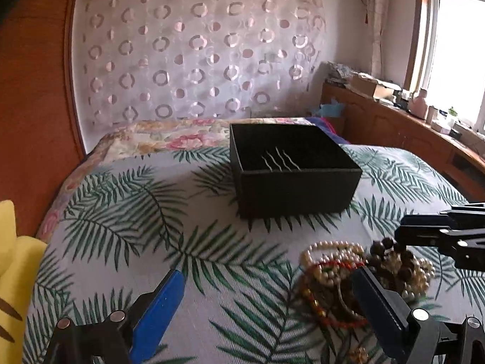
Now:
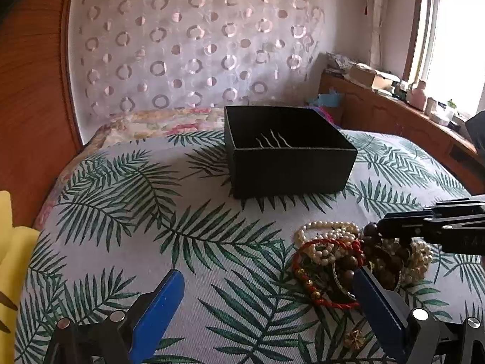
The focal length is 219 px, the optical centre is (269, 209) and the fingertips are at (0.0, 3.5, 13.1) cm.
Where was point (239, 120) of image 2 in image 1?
[245, 140]
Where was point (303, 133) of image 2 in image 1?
[309, 153]
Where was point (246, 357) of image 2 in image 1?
out of view
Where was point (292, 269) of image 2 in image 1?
[299, 290]
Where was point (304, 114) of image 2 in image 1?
[309, 132]
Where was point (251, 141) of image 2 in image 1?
[257, 161]
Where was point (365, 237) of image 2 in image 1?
[370, 256]
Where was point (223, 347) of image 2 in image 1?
out of view
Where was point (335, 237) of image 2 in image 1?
[340, 258]
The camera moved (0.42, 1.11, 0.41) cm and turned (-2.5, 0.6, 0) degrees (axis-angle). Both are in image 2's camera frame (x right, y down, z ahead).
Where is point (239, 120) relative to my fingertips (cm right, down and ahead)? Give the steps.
Match in image 1: (245, 140)
Lens distortion: small
Without the rotation = (245, 140) rotated by (2.5, -0.6, 0) degrees = (242, 129)
Parallax in y = 129 - 120 = 9 px, too small to triangulate
Depth by eye ≈ 27.4 cm
Right of the camera ≈ -4.0 cm
Down from the camera ≈ -11.9 cm
Offset = (right, down, depth) - fingertips = (-4.0, -11.9, 27.4) - (0.0, 3.5, 13.1) = (-4.0, -15.4, 14.3) cm
Would the fingertips close on that exact spot? no
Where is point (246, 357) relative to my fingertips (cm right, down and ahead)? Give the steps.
Match in image 1: out of view, so can't triangulate
Depth by eye ≈ 11.2 cm
Right of the camera ≈ -1.4 cm
Down from the camera ≈ 9.1 cm
Offset = (right, down, depth) - fingertips = (-1.4, 9.1, 11.2) - (0.0, 3.5, 13.1) = (-1.4, 5.6, -1.9) cm
Would the fingertips close on that exact spot? no
